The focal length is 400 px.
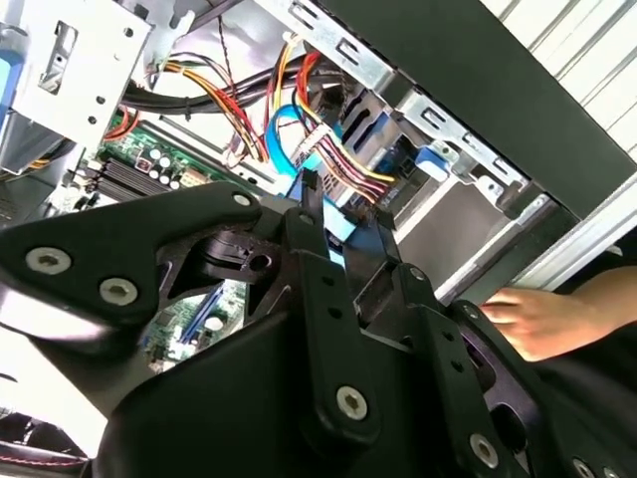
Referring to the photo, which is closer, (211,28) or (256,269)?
(256,269)

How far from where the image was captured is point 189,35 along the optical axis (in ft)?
0.942

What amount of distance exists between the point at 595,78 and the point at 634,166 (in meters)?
0.208

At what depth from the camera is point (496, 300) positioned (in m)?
0.464

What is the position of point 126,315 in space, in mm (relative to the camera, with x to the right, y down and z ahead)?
(-30, 13, 63)

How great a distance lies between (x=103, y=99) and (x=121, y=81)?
0.038 feet

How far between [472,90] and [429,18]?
0.115 ft

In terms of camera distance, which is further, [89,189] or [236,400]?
[89,189]

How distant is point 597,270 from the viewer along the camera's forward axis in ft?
1.737

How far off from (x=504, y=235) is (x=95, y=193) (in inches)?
12.83

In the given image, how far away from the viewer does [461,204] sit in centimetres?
28.3

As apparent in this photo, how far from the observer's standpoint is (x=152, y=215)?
8.5 cm

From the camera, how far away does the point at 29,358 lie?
62 millimetres

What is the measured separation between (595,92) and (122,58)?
0.388m

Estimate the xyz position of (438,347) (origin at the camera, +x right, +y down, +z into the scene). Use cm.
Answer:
(2.7, 2.5, 8.8)

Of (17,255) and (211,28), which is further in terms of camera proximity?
(211,28)

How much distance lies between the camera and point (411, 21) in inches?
5.74

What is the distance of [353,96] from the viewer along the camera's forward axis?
284 millimetres

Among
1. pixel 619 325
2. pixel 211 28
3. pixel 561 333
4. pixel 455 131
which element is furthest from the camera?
pixel 619 325

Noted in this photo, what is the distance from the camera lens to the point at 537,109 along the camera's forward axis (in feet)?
0.559

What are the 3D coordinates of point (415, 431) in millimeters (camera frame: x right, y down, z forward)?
(18, 36, 73)

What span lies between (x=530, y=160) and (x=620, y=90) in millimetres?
261

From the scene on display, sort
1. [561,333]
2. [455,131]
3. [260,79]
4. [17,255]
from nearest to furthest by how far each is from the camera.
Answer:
[17,255], [455,131], [260,79], [561,333]
